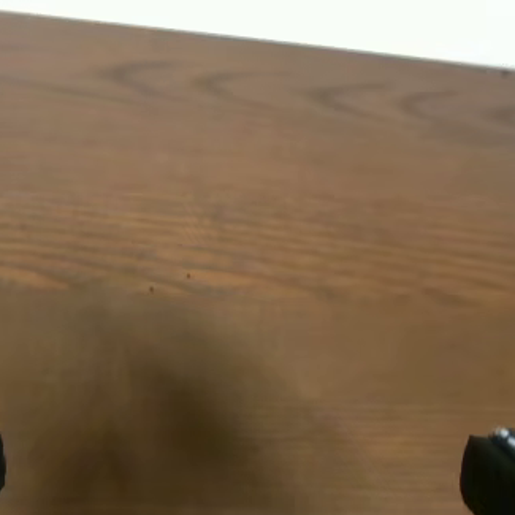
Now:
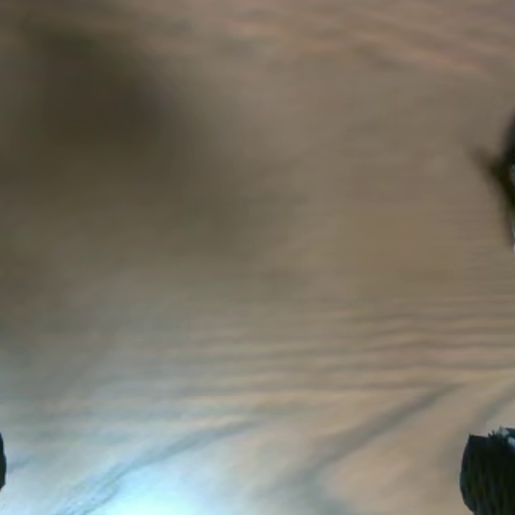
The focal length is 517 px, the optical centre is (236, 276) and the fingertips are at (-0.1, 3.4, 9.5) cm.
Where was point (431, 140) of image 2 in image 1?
[507, 352]
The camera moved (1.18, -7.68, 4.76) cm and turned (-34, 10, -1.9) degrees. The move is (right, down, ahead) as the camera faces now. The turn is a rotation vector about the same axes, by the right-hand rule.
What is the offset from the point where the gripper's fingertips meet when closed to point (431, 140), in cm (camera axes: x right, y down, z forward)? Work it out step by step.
In image 1: (507, 352)
Lens distortion: small
Corrected for the turn = (507, 352) rotated by (34, -10, 1.9) degrees = (419, 42)
Parallax in y = 42 - 140 = -98 px
Pixels from centre = 42 - 276 = -234 px
Depth = (focal length * move down - pixels from centre * move ahead) / parallax = (517 * (-7.68) - (-234) * 4.76) / (-98) = (-3970.56 - (-1113.84)) / (-98) = -2856.72 / (-98) = 29.2 cm
Right of the camera = (x - centre x) * depth / focal length = (431 - 236) * 29.2 / 517 = 11.0 cm
Down from the camera = (y - centre y) * depth / focal length = (140 - 276) * 29.2 / 517 = -7.7 cm
Offset = (right, down, depth) - fingertips = (11.0, -7.7, 29.2) - (-0.1, 3.4, 9.5) = (11.1, -11.1, 19.7) cm
Between the fingers? no
